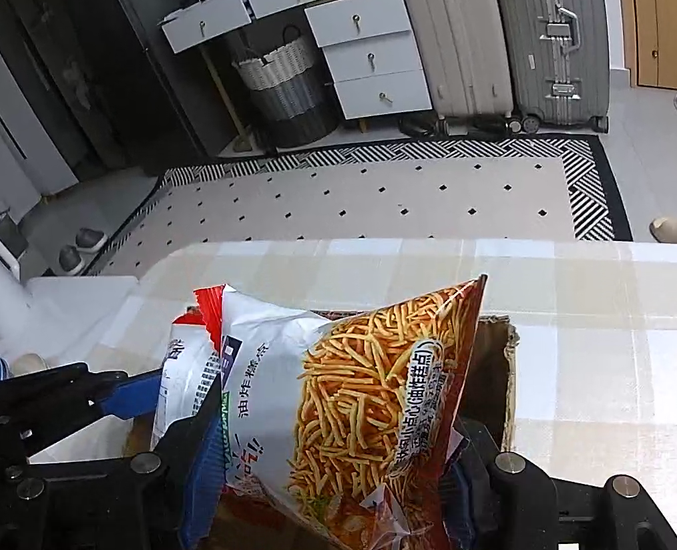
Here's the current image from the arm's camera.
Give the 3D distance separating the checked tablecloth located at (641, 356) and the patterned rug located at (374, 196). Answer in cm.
125.7cm
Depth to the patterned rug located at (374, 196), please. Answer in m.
1.458m
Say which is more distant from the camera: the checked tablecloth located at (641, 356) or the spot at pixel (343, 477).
The checked tablecloth located at (641, 356)
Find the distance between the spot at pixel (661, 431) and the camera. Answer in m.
0.209m
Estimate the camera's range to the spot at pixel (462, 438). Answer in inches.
3.6in
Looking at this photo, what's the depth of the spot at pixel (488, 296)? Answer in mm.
345mm
